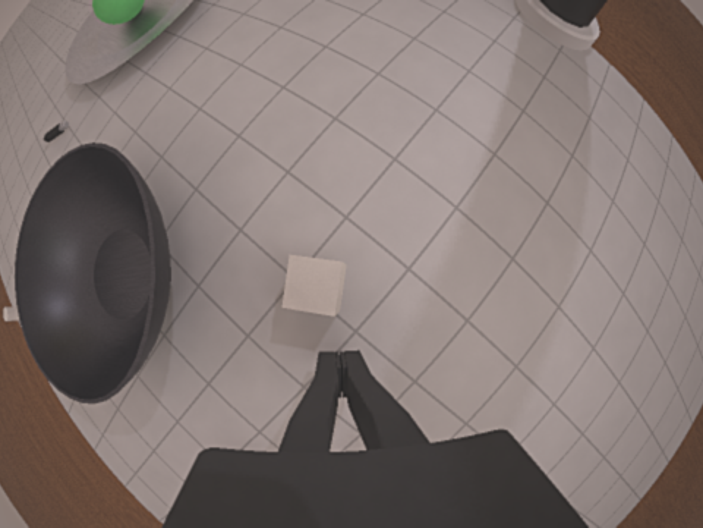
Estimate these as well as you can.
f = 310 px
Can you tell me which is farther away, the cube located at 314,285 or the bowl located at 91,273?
the bowl
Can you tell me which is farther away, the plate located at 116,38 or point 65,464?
point 65,464
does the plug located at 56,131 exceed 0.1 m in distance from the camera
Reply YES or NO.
YES
